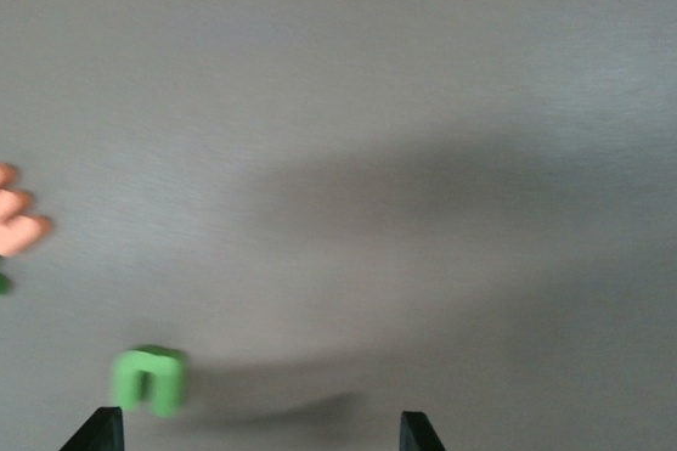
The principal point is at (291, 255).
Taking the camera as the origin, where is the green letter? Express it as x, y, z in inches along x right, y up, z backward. (-2.2, -1.9, -7.1)
